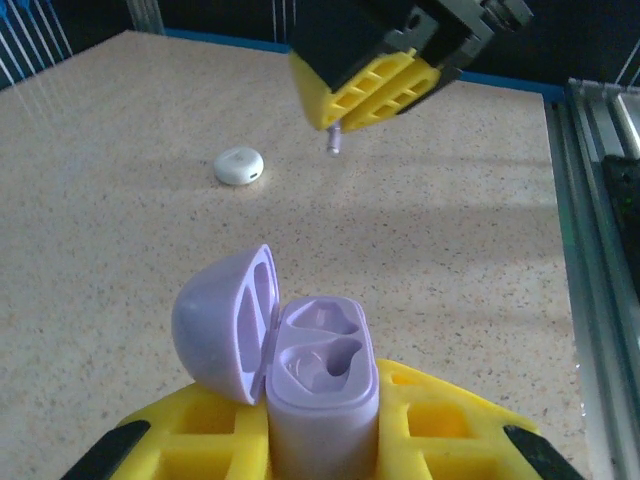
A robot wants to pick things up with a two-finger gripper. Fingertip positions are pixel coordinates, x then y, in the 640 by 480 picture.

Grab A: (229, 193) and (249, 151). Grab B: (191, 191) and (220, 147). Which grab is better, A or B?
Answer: A

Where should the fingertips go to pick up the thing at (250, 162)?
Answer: [[205, 176], [273, 167]]

